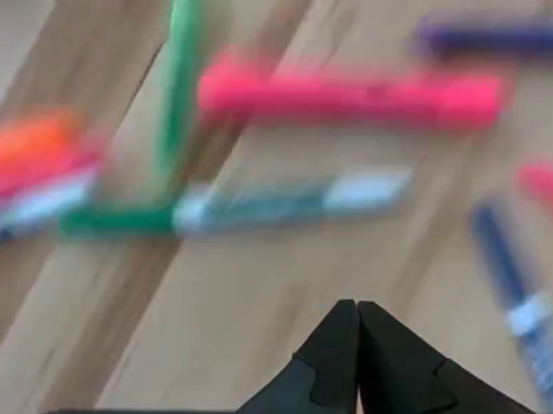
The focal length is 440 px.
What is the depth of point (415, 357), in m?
0.075
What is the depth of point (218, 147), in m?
0.179
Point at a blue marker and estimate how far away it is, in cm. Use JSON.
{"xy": [526, 304], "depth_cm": 19.5}
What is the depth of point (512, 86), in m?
0.189
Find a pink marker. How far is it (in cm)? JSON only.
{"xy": [444, 101], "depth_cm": 17.8}
